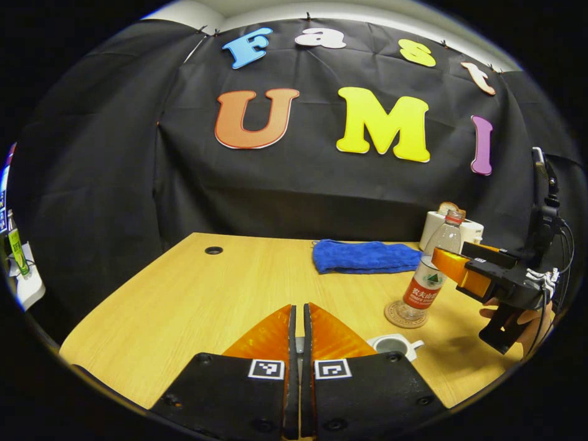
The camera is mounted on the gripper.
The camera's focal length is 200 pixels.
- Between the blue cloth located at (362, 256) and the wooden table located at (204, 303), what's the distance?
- 392mm.
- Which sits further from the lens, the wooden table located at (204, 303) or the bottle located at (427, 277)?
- The wooden table.
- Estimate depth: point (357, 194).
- 620mm.
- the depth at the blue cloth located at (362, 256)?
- 489mm.
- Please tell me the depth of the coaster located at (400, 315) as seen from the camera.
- 281mm.
